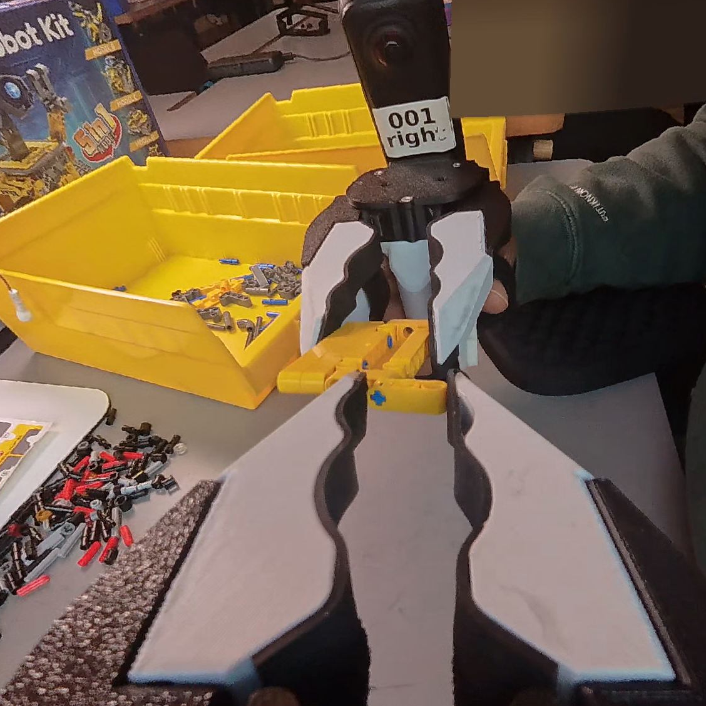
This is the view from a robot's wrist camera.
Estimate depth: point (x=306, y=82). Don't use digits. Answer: nine hundred forty-eight millimetres
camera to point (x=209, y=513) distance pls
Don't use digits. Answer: eighty-eight millimetres
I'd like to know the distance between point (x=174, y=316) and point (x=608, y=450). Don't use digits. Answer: two hundred eighty-five millimetres
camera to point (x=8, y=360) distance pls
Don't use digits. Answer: five hundred twenty-three millimetres
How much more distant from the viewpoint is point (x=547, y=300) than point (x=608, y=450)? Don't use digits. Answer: one hundred one millimetres
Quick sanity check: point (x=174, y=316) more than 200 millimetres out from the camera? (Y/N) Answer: Y
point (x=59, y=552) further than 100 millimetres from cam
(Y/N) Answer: Y
